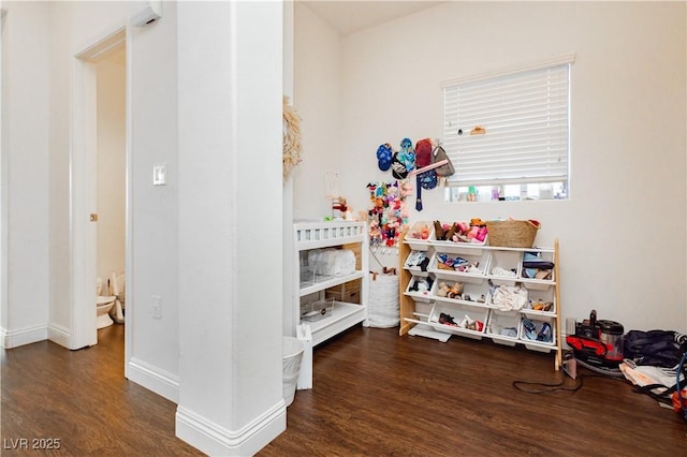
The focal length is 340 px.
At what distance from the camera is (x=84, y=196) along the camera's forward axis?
252cm

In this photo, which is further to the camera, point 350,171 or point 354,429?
point 350,171

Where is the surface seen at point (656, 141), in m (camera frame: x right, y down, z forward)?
(2.11, -0.59, 2.29)

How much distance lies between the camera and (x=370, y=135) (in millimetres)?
3457

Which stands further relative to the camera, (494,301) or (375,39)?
(375,39)

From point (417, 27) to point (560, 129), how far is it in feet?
5.23

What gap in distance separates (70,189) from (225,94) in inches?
76.6

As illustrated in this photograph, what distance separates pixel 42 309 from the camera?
8.83ft

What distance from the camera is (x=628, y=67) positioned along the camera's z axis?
7.78 feet

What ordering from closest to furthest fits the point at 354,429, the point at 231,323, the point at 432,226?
the point at 231,323 → the point at 354,429 → the point at 432,226

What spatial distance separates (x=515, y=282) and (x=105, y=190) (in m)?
3.93

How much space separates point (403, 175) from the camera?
3215mm

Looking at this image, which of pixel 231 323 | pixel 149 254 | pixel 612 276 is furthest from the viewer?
pixel 612 276

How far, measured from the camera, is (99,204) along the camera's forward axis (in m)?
3.43

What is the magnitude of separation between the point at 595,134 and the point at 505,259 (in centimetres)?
110

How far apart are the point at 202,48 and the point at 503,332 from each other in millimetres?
2705

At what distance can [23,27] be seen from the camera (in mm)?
2588

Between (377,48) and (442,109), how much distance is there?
3.26 feet

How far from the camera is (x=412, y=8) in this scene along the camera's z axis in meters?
3.13

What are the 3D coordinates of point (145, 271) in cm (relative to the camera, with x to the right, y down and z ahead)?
(-114, 25, 195)

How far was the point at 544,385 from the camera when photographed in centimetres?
202

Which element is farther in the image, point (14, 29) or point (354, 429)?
point (14, 29)

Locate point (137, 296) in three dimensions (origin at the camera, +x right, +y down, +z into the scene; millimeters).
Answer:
(-1211, 401, 2004)
